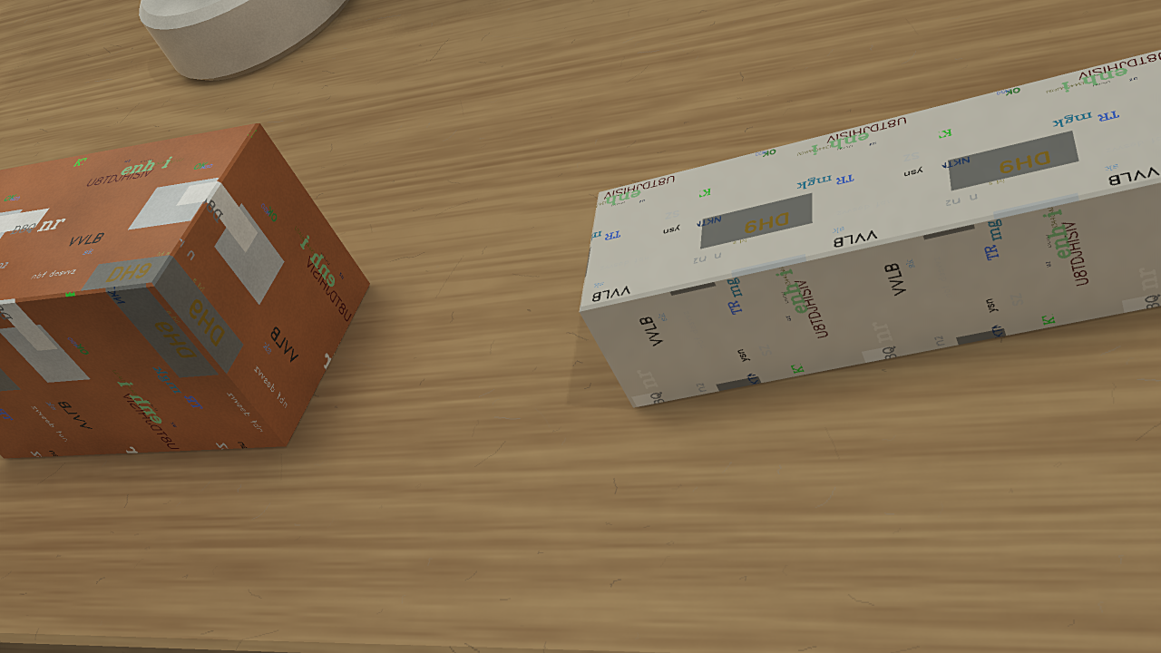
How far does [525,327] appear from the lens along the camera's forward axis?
1.348 ft

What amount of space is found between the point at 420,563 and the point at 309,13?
32.0 centimetres

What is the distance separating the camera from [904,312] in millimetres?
333

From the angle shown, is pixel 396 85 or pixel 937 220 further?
pixel 396 85

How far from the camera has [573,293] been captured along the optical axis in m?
0.413

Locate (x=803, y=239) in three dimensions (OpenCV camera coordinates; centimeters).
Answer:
(5.2, -2.0, 32.9)

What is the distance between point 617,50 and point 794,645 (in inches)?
10.40

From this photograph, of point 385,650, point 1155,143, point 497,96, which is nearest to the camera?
point 1155,143

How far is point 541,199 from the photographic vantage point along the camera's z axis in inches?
17.88

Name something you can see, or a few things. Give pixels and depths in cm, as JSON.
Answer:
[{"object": "box", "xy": [165, 298], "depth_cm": 37.6}]

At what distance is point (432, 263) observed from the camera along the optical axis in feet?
1.487

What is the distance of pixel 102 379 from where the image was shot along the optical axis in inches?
16.37

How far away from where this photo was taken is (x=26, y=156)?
645 millimetres

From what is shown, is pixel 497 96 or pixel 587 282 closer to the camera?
pixel 587 282

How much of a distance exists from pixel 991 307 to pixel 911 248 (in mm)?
27

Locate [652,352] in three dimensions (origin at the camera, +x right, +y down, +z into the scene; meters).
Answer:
(0.018, 0.007, 0.352)

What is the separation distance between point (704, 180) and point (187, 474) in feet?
0.606

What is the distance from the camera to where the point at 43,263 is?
40.6cm
